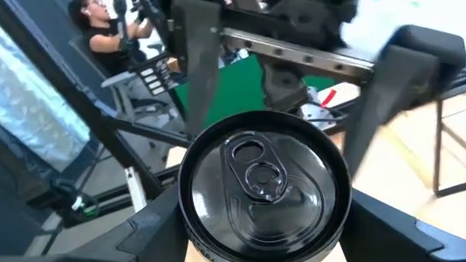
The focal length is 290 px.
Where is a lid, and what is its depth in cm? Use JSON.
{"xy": [263, 190], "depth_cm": 8.5}
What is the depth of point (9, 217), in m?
2.213
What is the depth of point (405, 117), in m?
0.570
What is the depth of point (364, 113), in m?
0.148
